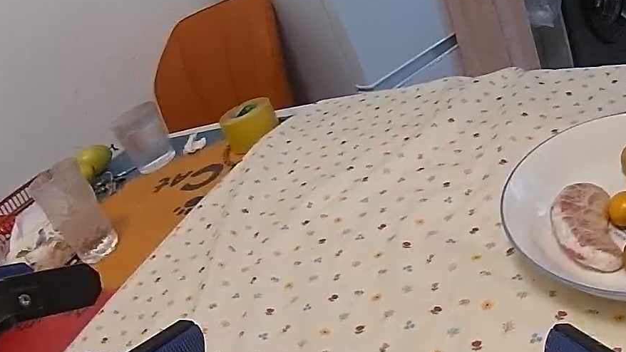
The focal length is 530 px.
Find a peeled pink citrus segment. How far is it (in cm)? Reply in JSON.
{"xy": [580, 221], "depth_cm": 34.6}
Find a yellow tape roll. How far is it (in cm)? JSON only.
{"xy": [247, 122], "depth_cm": 71.8}
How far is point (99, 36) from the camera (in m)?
1.290
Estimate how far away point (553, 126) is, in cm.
50.6
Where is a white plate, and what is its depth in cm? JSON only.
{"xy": [580, 154], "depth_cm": 40.8}
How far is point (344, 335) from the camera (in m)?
0.370
